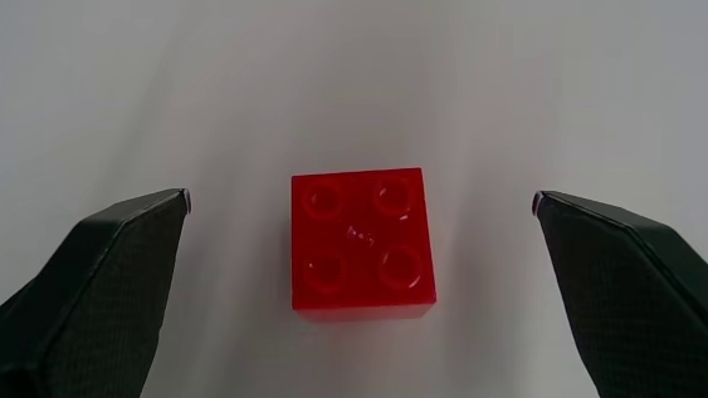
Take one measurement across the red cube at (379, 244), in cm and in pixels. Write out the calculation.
True size ≈ 2.7 cm
Endpoints: (292, 250), (429, 241)
Size in pixels = √((429 − 292)² + (250 − 241)²) = 137 px
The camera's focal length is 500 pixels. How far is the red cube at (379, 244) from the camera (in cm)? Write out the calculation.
Distance = focal length × true size ÷ size in pixels = 500 × 2.7 ÷ 137 = 9.9 cm
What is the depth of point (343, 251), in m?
0.099
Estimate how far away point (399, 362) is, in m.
0.115
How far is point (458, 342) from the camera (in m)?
0.114
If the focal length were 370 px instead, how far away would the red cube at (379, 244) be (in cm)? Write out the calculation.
Distance = focal length × true size ÷ size in pixels = 370 × 2.7 ÷ 137 = 7.3 cm
